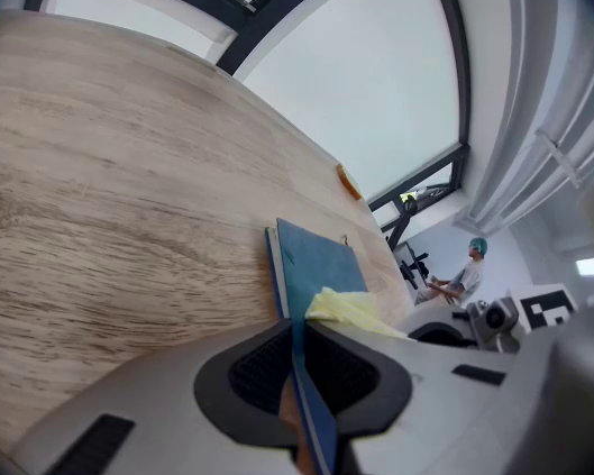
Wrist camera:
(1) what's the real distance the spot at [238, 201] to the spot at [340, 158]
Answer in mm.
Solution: Roughly 1160 mm in a straight line.
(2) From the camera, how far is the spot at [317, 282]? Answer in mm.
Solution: The depth is 138 mm.
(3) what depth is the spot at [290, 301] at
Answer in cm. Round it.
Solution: I'd say 11 cm.
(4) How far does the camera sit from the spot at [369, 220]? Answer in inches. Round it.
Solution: Roughly 20 in.
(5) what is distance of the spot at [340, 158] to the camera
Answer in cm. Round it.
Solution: Maybe 111 cm.
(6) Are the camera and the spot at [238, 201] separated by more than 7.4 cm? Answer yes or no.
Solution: yes
